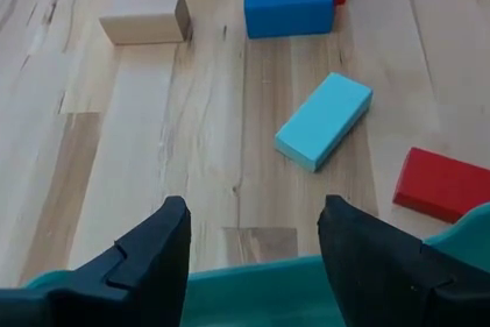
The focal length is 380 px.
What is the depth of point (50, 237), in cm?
22.8
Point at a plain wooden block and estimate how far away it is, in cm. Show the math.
Pixel: (144, 16)
Endpoints: (99, 18), (188, 13)
Apparent span = √((188 − 99)² + (18 − 13)²) = 89 px
Actual span ≈ 6.7 cm
Distance = focal length × actual span / apparent span = 380 × 6.7 / 89 = 28.6 cm
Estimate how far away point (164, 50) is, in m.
0.290
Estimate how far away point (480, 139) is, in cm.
21.4
